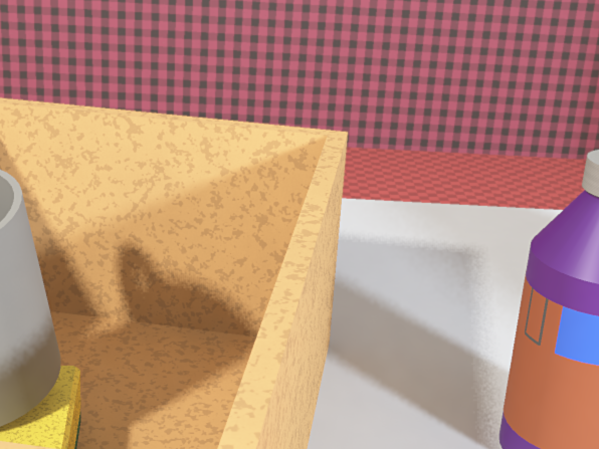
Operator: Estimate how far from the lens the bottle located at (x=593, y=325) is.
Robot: 42.1 centimetres
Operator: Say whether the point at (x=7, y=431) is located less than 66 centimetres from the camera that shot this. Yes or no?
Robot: yes
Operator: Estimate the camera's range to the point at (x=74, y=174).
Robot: 53.0 centimetres
